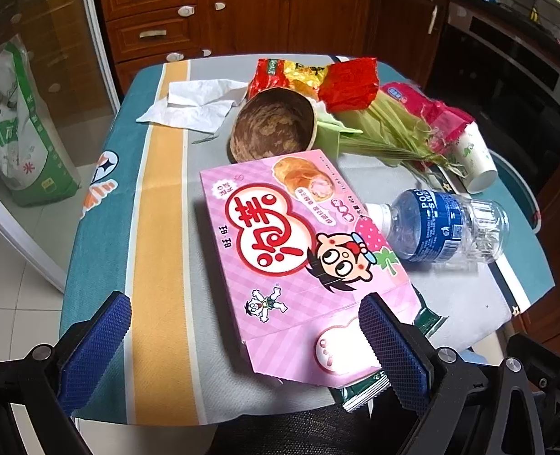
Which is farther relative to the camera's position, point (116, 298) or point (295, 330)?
point (295, 330)

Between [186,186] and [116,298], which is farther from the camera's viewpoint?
[186,186]

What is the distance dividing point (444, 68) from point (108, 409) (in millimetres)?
1168

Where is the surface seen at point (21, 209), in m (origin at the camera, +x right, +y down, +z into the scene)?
(-1.059, -0.064, 0.786)

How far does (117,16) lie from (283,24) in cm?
74.1

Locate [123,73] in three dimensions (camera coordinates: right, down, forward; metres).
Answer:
(-0.704, -0.719, 0.999)

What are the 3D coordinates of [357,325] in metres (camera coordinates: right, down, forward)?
(0.047, 0.057, 0.155)

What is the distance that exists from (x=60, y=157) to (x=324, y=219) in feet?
3.297

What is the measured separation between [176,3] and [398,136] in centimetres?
110.7

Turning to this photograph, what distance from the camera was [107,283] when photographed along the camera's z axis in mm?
205

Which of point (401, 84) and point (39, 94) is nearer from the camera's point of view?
point (401, 84)

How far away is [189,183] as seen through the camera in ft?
0.922

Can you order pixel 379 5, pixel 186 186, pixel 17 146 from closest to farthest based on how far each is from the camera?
pixel 186 186 → pixel 17 146 → pixel 379 5

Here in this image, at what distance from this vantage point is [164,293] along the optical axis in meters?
0.208

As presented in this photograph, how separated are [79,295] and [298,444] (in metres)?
0.221

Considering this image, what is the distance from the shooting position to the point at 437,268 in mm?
245

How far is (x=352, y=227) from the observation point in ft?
0.649

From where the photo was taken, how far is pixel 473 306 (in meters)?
0.221

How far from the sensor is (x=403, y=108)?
33.9 centimetres

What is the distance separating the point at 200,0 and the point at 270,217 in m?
1.172

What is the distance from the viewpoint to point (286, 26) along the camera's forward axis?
3.416ft

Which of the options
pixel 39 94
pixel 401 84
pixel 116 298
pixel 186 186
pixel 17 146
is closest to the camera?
pixel 116 298

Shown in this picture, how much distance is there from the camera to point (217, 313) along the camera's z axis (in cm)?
20.4
